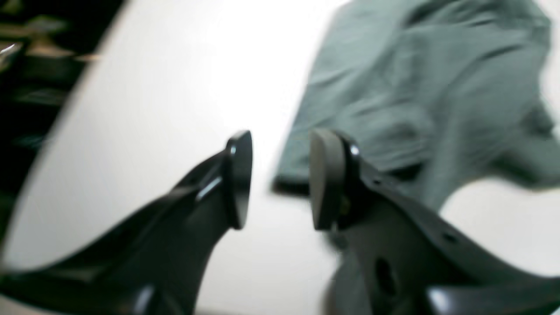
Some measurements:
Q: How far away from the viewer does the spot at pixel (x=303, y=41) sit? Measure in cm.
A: About 34.6 cm.
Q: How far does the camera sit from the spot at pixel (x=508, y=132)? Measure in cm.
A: About 25.3 cm.
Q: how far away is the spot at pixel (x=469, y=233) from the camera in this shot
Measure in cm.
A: About 25.0 cm.
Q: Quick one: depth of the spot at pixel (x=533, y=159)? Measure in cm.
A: About 26.2 cm.
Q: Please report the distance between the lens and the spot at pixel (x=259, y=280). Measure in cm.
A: About 23.2 cm.
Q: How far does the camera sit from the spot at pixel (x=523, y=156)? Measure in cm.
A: About 26.2 cm.
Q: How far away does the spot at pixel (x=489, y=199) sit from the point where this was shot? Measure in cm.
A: About 26.4 cm.
